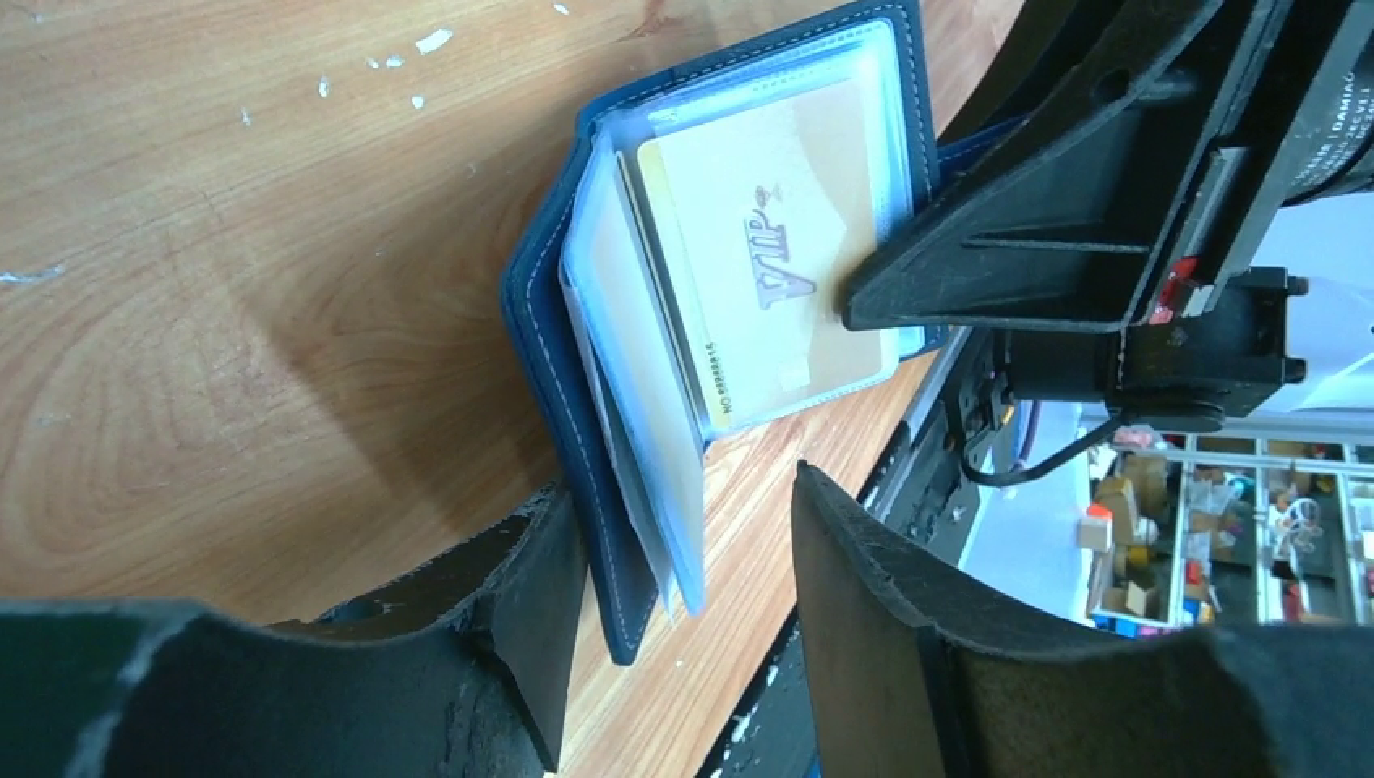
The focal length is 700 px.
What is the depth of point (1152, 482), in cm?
454.7
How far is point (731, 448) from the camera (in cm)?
22.8
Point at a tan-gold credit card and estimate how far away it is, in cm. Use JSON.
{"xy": [755, 182], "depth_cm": 16.2}
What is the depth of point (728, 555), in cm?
22.9
